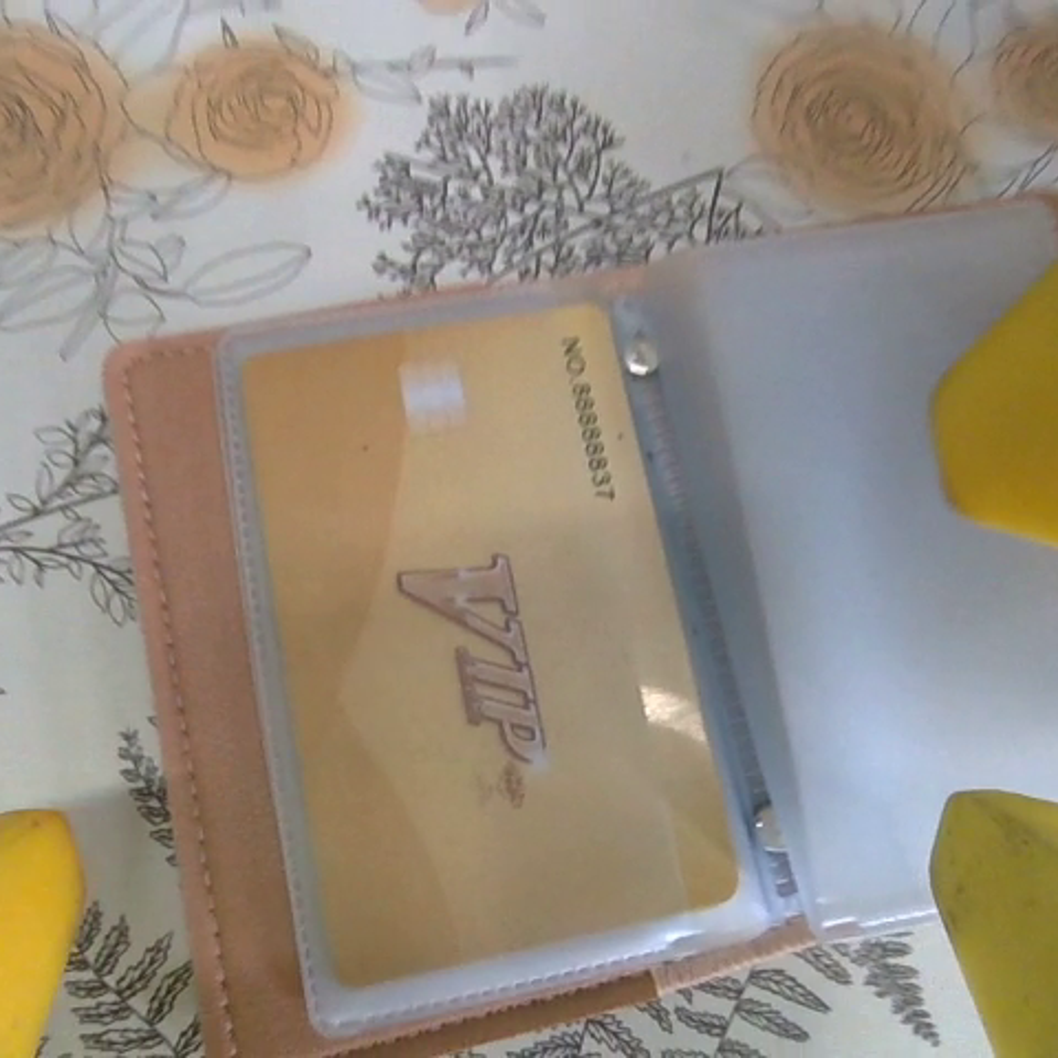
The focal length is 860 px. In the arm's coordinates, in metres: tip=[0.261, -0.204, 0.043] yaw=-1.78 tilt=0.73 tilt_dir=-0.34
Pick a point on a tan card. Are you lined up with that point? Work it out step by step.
Tan card: at (512, 783)
Spot straight below the gripper: (487, 831)
Offset right in the image ≈ 0.004 m
Offset up in the image ≈ 0.007 m
Image right, in the arm's axes = (cos(yaw), sin(yaw)) = (cos(-1.78), sin(-1.78)) = (-0.208, -0.978)
Image up, in the arm's axes = (-sin(yaw), cos(yaw)) = (0.978, -0.208)
Move = offset right × image right + offset up × image up = 0.004 × (-0.208, -0.978) + 0.007 × (0.978, -0.208) = (0.006, -0.005) m
Goal = tip + move = (0.261, -0.204) + (0.006, -0.005) = (0.267, -0.209) m
Distance to move = √(0.006² + (-0.005)²) = 0.008 m
Lined up (within 0.02 m)? 0.008 < 0.02, so yes
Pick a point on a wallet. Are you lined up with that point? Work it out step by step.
Wallet: at (591, 649)
Spot straight below the gripper: (487, 831)
Offset right in the image ≈ 0.014 m
Offset up in the image ≈ 0.024 m
Image right, in the arm's axes = (cos(yaw), sin(yaw)) = (cos(-1.78), sin(-1.78)) = (-0.208, -0.978)
Image up, in the arm's axes = (-sin(yaw), cos(yaw)) = (0.978, -0.208)
Move = offset right × image right + offset up × image up = 0.014 × (-0.208, -0.978) + 0.024 × (0.978, -0.208) = (0.021, -0.019) m
Goal = tip + move = (0.261, -0.204) + (0.021, -0.019) = (0.282, -0.223) m
Distance to move = √(0.021² + (-0.019)²) = 0.028 m
Lined up (within 0.02 m)? 0.028 ≥ 0.02, so no
